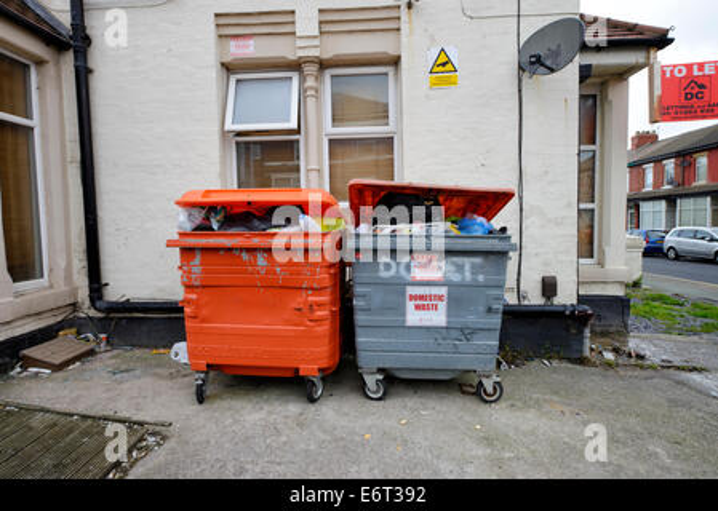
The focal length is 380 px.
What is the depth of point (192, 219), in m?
2.832
